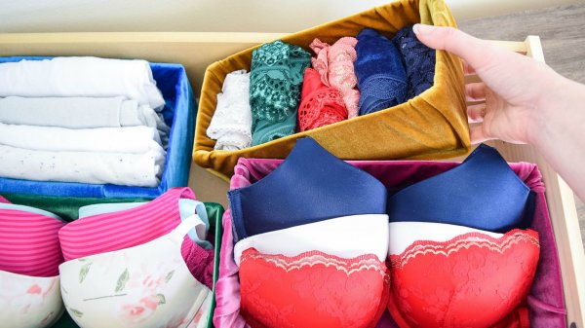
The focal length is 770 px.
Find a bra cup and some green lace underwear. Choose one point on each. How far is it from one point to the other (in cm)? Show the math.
Bra cup: pixel (304, 193), depth ≈ 77.5 cm
Green lace underwear: pixel (276, 80), depth ≈ 85.7 cm
Difference in the image plane ≈ 12.6 cm
Depth difference = 85.7 − 77.5 = 8.2 cm
Distance = √(difference in the image plane² + depth difference²) = √(12.6² + 8.2²) = 15.0 cm
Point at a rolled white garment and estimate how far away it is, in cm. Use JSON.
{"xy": [232, 114], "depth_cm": 88.3}
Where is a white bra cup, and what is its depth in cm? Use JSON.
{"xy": [324, 237], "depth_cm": 76.7}
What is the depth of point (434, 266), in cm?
75.6
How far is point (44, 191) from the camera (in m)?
0.890
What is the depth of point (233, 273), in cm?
79.7
